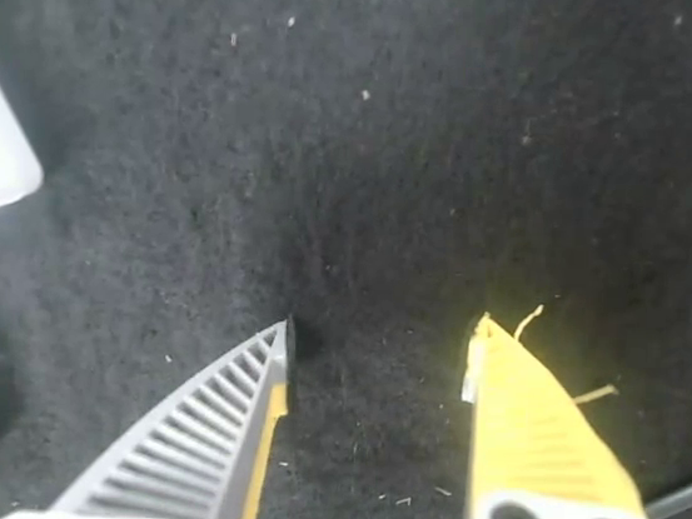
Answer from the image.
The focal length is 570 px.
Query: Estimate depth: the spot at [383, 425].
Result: 12.6 cm
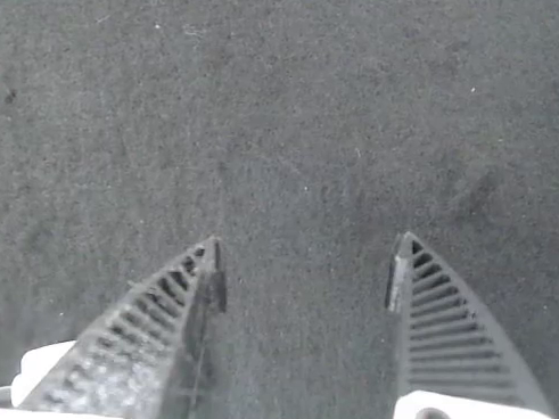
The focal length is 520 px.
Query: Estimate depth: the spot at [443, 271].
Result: 11.5 cm
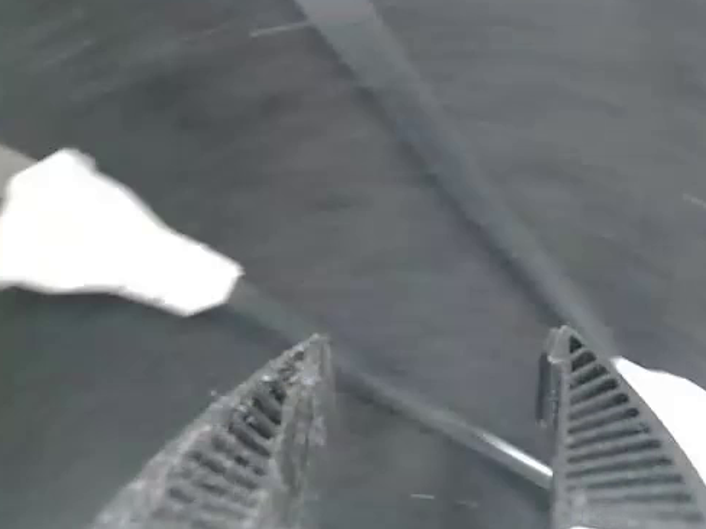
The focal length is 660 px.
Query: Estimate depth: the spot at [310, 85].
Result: 14.1 cm
